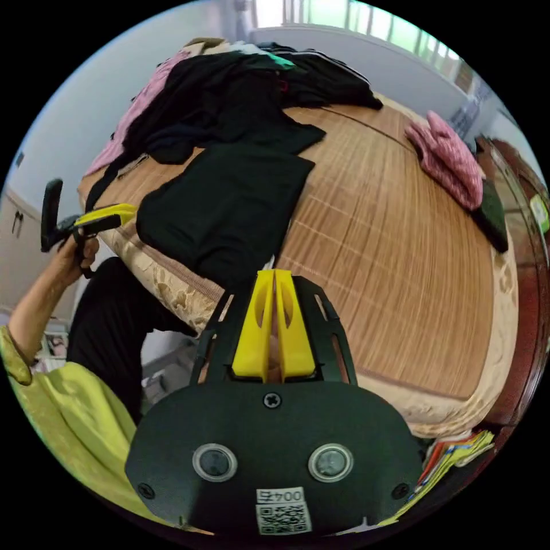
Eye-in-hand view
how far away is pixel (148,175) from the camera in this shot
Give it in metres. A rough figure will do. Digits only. 0.27
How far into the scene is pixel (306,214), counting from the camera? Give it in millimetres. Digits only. 230
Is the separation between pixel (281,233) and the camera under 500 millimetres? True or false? true
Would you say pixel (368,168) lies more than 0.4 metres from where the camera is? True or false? false
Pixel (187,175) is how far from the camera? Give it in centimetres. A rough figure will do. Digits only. 22
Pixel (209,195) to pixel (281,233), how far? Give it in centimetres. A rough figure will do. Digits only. 12
